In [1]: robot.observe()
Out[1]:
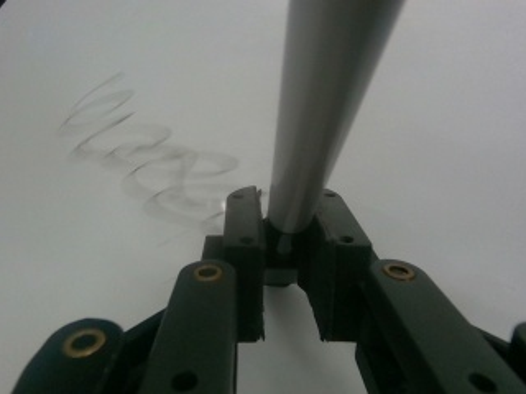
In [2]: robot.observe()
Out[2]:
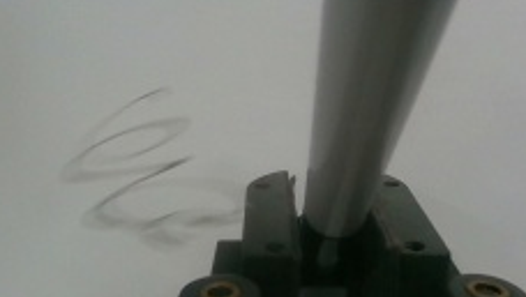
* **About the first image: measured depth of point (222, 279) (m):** 0.069
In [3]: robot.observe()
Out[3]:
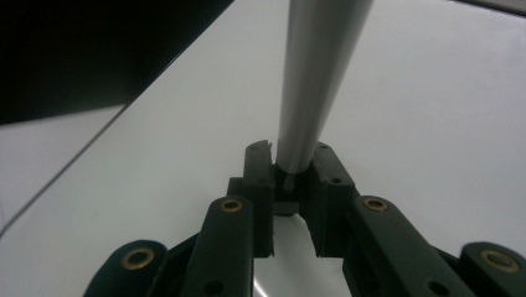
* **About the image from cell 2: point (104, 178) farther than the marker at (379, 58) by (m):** 0.102
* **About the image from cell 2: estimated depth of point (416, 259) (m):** 0.073
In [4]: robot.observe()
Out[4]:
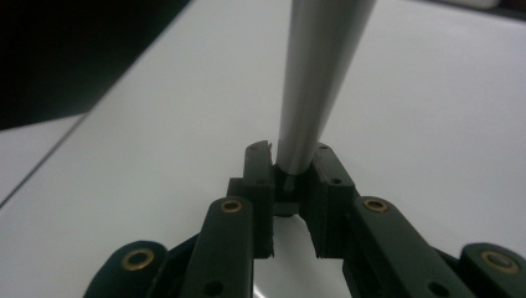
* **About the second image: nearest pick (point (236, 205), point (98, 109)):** point (236, 205)
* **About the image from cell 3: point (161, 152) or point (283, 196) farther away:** point (161, 152)
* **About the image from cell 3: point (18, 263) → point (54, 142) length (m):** 0.214
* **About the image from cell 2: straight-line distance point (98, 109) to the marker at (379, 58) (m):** 0.135
